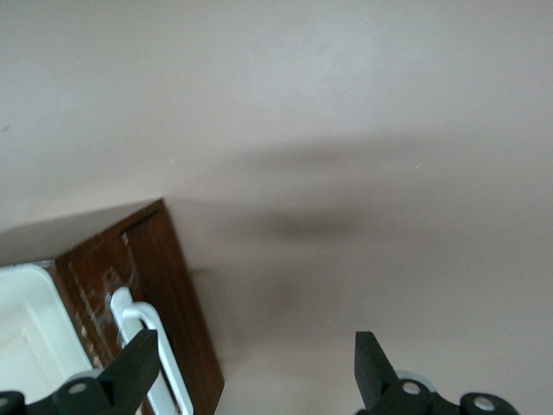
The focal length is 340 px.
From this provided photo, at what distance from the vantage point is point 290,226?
479 mm

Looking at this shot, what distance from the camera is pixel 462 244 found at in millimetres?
451

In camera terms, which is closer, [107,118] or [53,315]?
[53,315]

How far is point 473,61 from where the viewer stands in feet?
1.24

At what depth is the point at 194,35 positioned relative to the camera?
0.41 m

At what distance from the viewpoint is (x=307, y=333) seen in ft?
1.76

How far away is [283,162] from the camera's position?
44.9cm

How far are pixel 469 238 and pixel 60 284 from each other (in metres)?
0.48

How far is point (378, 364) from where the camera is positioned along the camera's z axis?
0.12 m

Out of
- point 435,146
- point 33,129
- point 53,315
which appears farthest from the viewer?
point 33,129

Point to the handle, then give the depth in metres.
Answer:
(127, 308), 0.364 metres

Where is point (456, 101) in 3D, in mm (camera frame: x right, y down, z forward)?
(210, -131, 393)

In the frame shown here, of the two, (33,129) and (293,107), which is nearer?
(293,107)

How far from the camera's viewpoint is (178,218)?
500 mm

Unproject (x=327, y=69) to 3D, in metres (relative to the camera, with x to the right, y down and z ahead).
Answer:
(0.059, -0.172, 0.402)

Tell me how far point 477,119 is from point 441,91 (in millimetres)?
55

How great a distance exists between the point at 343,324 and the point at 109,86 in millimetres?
481

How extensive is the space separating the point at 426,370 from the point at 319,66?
1.584ft
